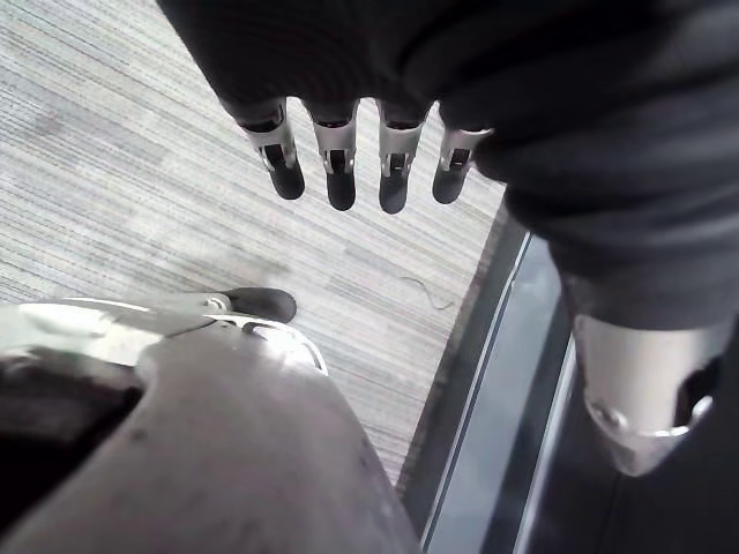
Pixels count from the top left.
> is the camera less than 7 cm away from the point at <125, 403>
No
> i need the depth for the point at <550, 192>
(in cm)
6.3 cm
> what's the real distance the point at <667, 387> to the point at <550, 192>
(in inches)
2.0 in
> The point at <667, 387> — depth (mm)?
75 mm
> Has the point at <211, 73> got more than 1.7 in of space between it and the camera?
Yes
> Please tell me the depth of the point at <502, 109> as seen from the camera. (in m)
0.058 m
